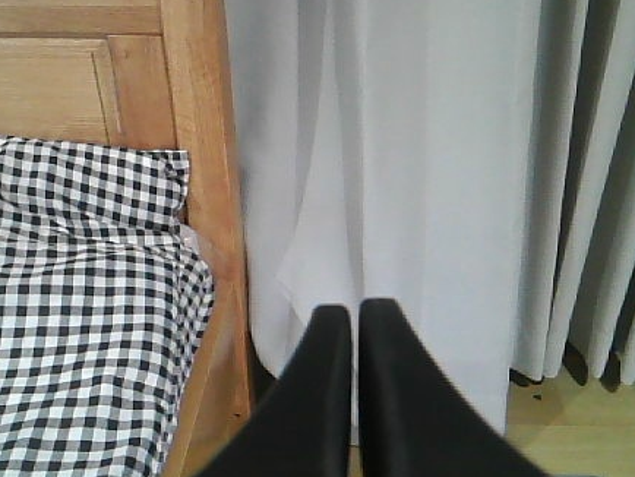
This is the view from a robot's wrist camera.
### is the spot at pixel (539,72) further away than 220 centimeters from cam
no

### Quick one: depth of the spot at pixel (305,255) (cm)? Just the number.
106

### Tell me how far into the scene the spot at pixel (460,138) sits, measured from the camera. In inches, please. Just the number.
38

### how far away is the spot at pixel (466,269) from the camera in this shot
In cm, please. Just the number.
105

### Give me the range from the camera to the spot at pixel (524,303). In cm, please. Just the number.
125

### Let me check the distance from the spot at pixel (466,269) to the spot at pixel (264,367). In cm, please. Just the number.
36

